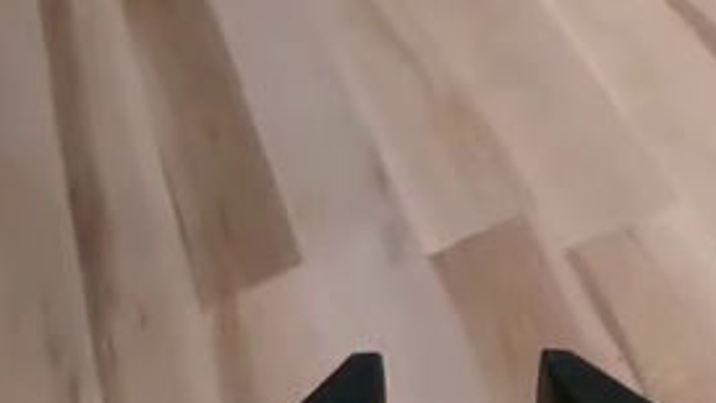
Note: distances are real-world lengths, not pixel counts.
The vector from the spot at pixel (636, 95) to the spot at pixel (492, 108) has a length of 5.6 centimetres.
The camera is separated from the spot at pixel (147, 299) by 33.6 centimetres.
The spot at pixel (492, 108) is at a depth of 34.5 centimetres.
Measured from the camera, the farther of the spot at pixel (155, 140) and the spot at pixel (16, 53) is the spot at pixel (16, 53).
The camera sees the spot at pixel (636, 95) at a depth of 32.9 centimetres.
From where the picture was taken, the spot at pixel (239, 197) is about 35.3 centimetres away.
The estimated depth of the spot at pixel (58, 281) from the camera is 35.3 centimetres.
